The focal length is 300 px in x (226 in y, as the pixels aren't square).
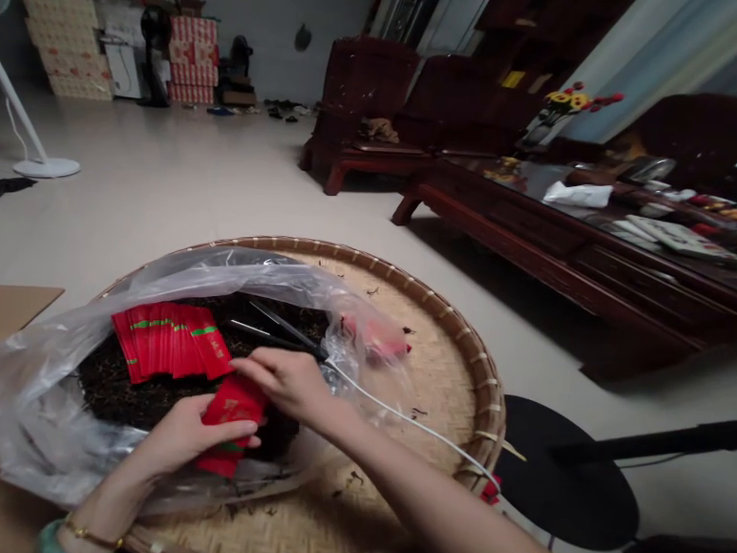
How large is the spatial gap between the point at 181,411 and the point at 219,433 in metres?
0.05

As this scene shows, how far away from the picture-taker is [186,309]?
0.40 m

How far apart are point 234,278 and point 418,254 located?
1.38 metres

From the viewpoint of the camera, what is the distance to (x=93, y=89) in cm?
238.7

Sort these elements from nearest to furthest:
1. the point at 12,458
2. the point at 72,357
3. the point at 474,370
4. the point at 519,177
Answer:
the point at 12,458 → the point at 72,357 → the point at 474,370 → the point at 519,177

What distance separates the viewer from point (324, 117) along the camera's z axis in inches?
78.56

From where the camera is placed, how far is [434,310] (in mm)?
683

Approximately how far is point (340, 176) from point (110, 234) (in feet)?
4.74

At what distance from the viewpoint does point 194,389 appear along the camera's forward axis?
1.202 feet

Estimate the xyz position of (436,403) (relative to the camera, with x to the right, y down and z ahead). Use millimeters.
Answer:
(97, 269, 552)

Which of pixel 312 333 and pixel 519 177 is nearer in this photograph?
pixel 312 333

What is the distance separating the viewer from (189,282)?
0.34 meters

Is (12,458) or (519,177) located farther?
(519,177)

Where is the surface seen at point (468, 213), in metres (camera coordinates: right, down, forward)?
(0.442, -0.398, 1.579)

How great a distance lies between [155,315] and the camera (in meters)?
0.36

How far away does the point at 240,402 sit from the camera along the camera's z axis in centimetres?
30.2

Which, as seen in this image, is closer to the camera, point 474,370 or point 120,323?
point 120,323

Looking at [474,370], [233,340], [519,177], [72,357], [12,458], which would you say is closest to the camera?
[12,458]

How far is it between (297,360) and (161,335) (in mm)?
205

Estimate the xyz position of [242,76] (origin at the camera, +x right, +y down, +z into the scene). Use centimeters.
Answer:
(-179.3, -391.5, 381.2)

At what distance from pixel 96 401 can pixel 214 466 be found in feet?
0.55

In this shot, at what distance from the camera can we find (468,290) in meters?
1.61

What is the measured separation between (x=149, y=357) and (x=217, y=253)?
0.23 meters
